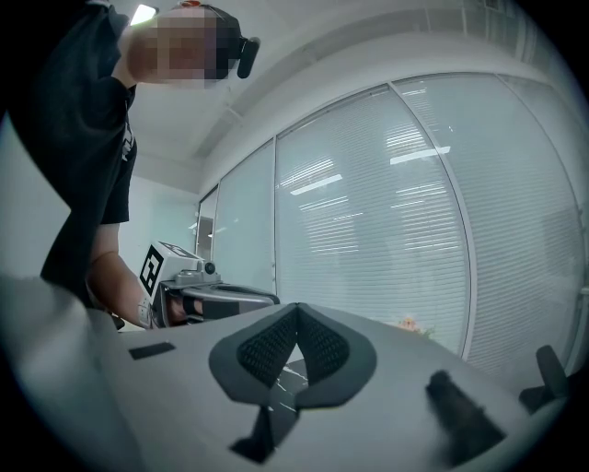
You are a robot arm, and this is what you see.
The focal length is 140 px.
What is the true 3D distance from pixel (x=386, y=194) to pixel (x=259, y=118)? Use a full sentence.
The segment joining pixel (x=386, y=194) and pixel (x=259, y=118) has a length of 186.2 cm.

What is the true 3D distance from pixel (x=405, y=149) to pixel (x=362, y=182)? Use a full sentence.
The segment joining pixel (x=405, y=149) and pixel (x=362, y=182) has a length of 32.0 cm.

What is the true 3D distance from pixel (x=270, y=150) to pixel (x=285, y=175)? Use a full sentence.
The segment joining pixel (x=270, y=150) and pixel (x=285, y=175) has a length of 41.6 cm.

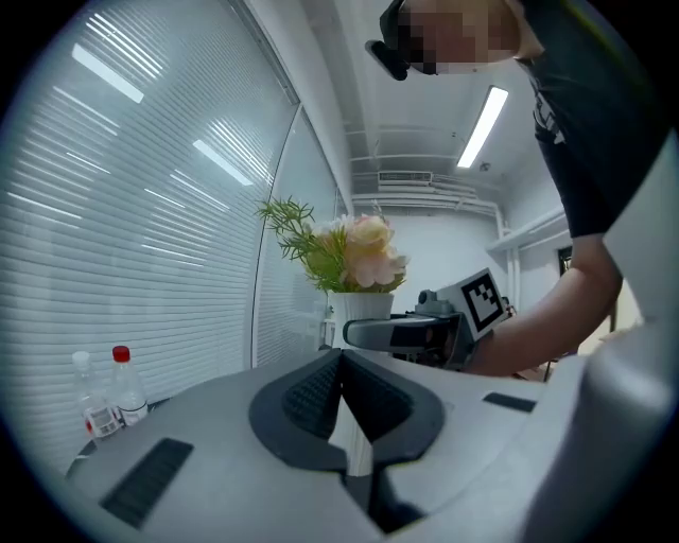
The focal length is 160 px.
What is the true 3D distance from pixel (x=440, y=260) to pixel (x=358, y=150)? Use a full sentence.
The segment joining pixel (x=440, y=260) and pixel (x=358, y=150) has a length of 250.6 cm.

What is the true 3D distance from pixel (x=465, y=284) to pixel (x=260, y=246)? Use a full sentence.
The segment joining pixel (x=465, y=284) and pixel (x=260, y=246) has a length of 76.7 cm.

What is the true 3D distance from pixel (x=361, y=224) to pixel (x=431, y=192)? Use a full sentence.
The segment joining pixel (x=361, y=224) and pixel (x=431, y=192) has a length of 307.2 cm.

